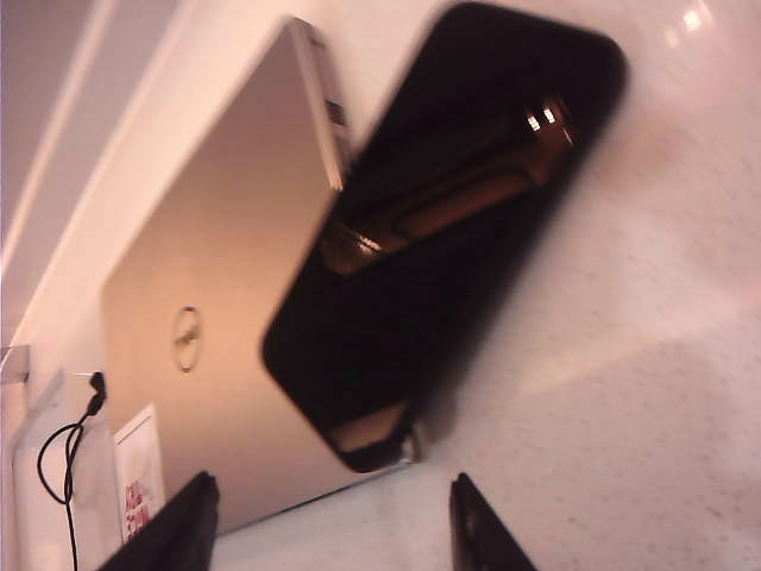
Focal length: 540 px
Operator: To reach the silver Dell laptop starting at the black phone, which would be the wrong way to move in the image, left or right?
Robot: right
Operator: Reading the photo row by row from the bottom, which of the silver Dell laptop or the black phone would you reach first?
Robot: the silver Dell laptop
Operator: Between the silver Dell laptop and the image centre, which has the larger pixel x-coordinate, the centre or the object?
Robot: the centre
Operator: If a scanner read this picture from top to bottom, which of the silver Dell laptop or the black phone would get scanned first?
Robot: the black phone
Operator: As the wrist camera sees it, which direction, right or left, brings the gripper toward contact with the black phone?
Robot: right
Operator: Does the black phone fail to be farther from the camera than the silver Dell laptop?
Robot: yes
